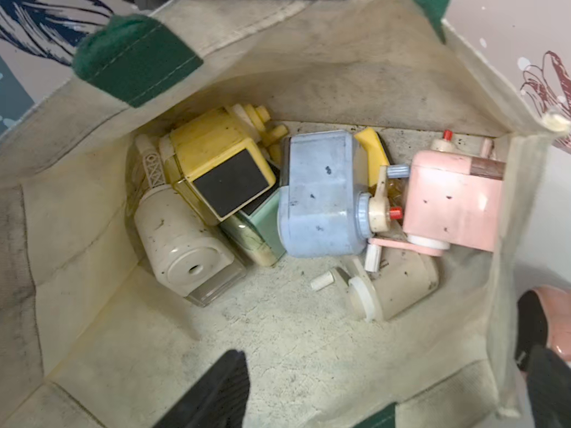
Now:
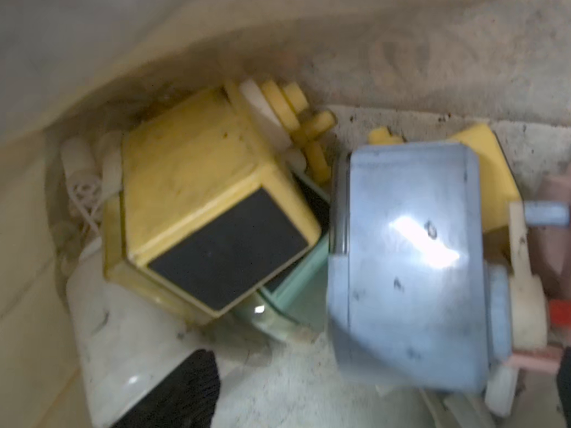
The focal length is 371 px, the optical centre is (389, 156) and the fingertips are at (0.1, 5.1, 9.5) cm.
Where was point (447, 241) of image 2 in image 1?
[335, 174]
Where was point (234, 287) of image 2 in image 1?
[231, 204]
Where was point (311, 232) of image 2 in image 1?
[270, 178]
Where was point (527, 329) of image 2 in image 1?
[376, 217]
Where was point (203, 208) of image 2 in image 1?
[218, 157]
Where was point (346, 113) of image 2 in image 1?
[295, 126]
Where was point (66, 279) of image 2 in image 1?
[132, 213]
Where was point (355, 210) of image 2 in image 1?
[292, 163]
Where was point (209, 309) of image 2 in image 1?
[217, 215]
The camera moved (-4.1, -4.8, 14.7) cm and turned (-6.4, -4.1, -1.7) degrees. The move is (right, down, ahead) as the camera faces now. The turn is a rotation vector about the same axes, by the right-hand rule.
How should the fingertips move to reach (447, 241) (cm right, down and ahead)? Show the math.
Match in image 1: (335, 174)
Lens distortion: small
Without the rotation = (335, 174) rotated by (6.4, 4.1, 1.7) degrees = (362, 131)
Shift in y = 131 − 241 = -110 px
Pixels from centre = 131 − 156 = -25 px
Depth = (focal length × move down − pixels from centre × move ahead) / shift = (371 × (-4.8) − (-25) × 14.7) / (-110) = (-1780.8 − (-367.5)) / (-110) = -1413.3 / (-110) = 12.8 cm
Right of the camera ≈ 2.0 cm
Down from the camera ≈ 2.7 cm
Offset = (right, down, depth) − fingertips = (2.0, 2.7, 12.8) − (0.1, 5.1, 9.5) = (1.9, -2.4, 3.3) cm
Between the fingers? no
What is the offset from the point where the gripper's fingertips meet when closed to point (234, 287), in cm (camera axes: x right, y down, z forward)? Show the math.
Match in image 1: (231, 204)
Lens distortion: small
Without the rotation = (231, 204) rotated by (6.4, 4.1, 1.7) degrees = (262, 157)
Shift in y = 157 − 287 = -130 px
Pixels from centre = 157 − 156 = 1 px
Depth = (focal length × move down − pixels from centre × move ahead) / shift = (371 × (-4.8) − 1 × 14.7) / (-130) = (-1780.8 − 14.7) / (-130) = -1795.5 / (-130) = 13.8 cm
Right of the camera ≈ -5.8 cm
Down from the camera ≈ 4.6 cm
Offset = (right, down, depth) − fingertips = (-5.8, 4.6, 13.8) − (0.1, 5.1, 9.5) = (-5.9, -0.5, 4.3) cm
Between the fingers? no
